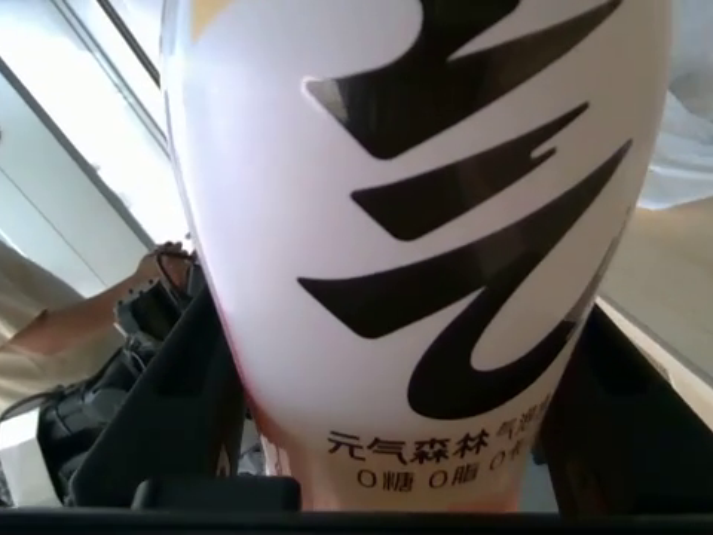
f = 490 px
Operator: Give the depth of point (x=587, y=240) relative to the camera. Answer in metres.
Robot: 0.064 metres or so.
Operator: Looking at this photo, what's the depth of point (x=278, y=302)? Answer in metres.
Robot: Roughly 0.067 metres.
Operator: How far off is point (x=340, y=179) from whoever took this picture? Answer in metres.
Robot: 0.055 metres, roughly.
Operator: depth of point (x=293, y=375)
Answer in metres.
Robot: Somewhere near 0.074 metres.
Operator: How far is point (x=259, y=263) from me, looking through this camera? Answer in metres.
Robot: The camera is 0.064 metres from point (x=259, y=263).
